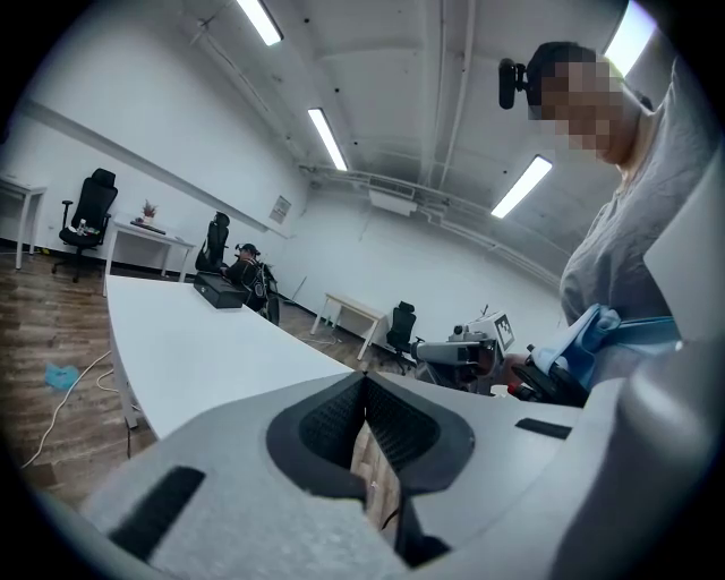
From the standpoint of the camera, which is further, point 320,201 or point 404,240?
point 320,201

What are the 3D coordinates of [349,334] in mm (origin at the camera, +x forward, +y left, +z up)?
(3469, 291, -973)

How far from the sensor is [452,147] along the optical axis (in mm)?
1811

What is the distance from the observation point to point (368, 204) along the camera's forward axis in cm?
366.6

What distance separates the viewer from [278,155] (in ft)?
8.857

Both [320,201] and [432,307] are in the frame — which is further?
[320,201]

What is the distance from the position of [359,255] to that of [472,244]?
2.353 meters

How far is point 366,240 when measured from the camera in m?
3.583

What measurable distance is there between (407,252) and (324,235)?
190.6 cm

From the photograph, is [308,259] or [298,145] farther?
[308,259]

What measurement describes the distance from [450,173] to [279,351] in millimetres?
3400

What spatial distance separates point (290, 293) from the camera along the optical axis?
12.634 ft

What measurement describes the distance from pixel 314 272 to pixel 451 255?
293.2 centimetres

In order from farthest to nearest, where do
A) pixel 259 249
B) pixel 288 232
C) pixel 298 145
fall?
pixel 288 232 → pixel 259 249 → pixel 298 145

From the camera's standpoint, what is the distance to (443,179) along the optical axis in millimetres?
2460

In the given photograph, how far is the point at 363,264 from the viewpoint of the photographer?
3.544 metres

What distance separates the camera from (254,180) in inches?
99.60

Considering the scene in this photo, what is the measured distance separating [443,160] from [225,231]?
329.1 cm

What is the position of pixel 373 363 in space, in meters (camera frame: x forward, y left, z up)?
(2.563, -0.153, -1.185)

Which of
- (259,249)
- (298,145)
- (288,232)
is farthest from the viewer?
(288,232)

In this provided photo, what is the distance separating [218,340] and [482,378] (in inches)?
25.45

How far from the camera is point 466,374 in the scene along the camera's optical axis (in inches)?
7.68

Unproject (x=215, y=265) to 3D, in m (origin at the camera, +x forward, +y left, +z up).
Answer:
(1.856, 1.962, 0.296)
